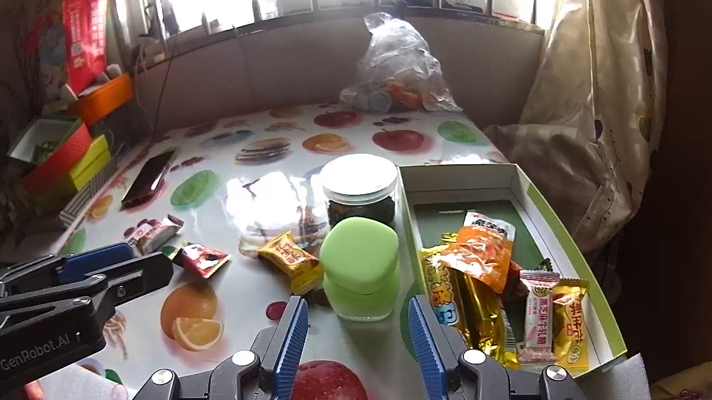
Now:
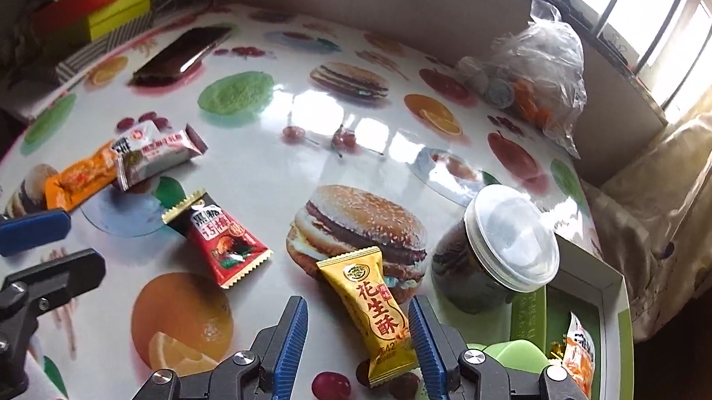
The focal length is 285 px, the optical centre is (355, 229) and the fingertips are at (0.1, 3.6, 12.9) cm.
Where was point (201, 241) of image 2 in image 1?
[190, 261]
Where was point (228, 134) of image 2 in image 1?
[194, 211]
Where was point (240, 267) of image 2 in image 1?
[213, 266]
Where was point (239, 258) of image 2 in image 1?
[212, 262]
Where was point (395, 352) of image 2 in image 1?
[303, 271]
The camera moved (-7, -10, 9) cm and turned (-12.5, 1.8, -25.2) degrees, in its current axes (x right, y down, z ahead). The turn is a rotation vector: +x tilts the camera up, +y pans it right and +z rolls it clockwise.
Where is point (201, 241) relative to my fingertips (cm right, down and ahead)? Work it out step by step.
Same point in image 1: (190, 261)
Lens distortion: too large to triangulate
Depth by eye ≈ 14.3 cm
Right of the camera ≈ -8.6 cm
Down from the camera ≈ 0.7 cm
Offset = (right, down, depth) - fingertips = (-8.6, 0.7, 14.3) - (0.1, 3.6, 12.9) = (-8.7, -2.9, 1.4) cm
Is that point where the fingertips would close? no
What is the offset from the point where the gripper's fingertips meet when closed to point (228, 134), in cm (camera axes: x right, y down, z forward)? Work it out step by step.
Same point in image 1: (194, 211)
Lens distortion: too large to triangulate
Depth by eye ≈ 21.2 cm
Right of the camera ≈ -10.7 cm
Down from the camera ≈ -7.9 cm
Offset = (right, down, depth) - fingertips = (-10.7, -7.9, 21.2) - (0.1, 3.6, 12.9) = (-10.8, -11.5, 8.3) cm
Is that point where the fingertips would close? no
